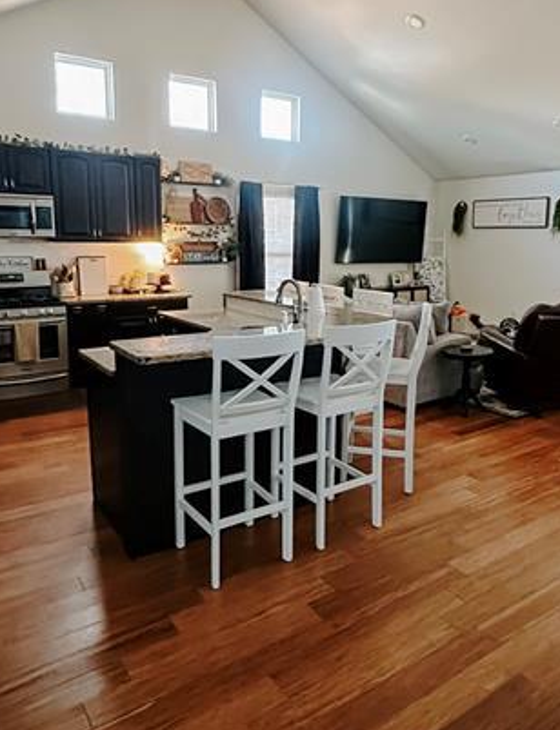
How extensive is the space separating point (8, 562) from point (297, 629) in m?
1.42

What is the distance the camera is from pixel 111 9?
223 inches

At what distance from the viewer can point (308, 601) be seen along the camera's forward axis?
243 centimetres

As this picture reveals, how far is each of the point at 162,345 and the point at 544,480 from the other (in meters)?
2.53

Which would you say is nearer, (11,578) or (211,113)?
(11,578)

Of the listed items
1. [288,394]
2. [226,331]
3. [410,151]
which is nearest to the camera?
[288,394]

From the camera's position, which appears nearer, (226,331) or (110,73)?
(226,331)

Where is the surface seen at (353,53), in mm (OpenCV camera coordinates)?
(883, -3717, 6372)

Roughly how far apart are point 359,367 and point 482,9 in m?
4.11

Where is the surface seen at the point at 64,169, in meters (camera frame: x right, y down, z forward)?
(-2.07, -1.92, 5.40)

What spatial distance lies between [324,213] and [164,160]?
94.8 inches

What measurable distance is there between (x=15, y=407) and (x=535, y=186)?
7.02 metres

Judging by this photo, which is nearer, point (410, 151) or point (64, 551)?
point (64, 551)

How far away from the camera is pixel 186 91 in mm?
6316

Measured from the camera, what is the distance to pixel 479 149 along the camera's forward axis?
293 inches

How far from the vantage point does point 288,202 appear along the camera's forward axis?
7278 millimetres

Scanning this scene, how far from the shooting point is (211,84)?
252 inches

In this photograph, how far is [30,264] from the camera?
5440 mm

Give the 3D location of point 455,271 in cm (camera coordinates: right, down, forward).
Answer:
(284, -154, 881)

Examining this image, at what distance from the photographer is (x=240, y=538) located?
2.96 m

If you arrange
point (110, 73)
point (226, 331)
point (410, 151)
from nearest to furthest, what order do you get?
point (226, 331)
point (110, 73)
point (410, 151)

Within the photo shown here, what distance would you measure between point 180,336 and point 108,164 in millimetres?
3405

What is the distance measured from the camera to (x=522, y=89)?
19.0 feet
